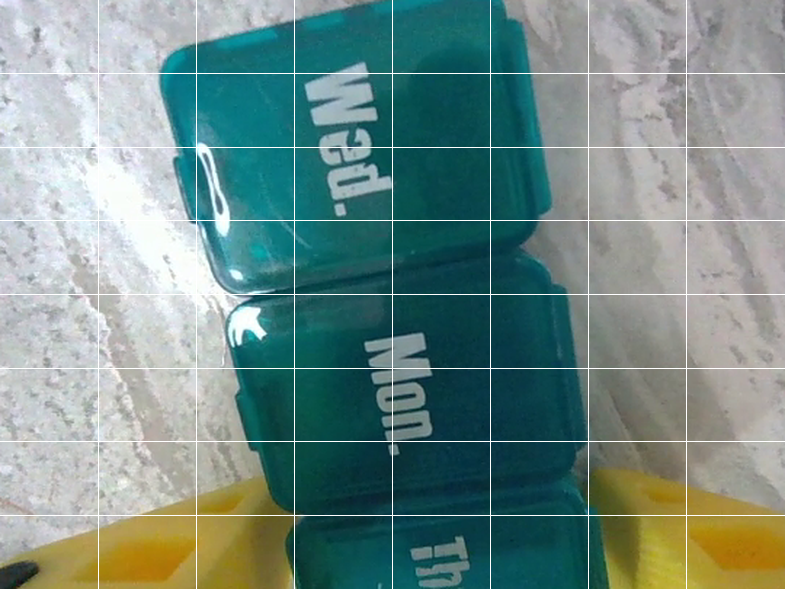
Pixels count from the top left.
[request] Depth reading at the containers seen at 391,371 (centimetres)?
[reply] 7.4 cm
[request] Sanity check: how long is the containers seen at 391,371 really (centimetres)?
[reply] 4.5 cm
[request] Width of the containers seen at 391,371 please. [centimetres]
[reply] 3.0 cm
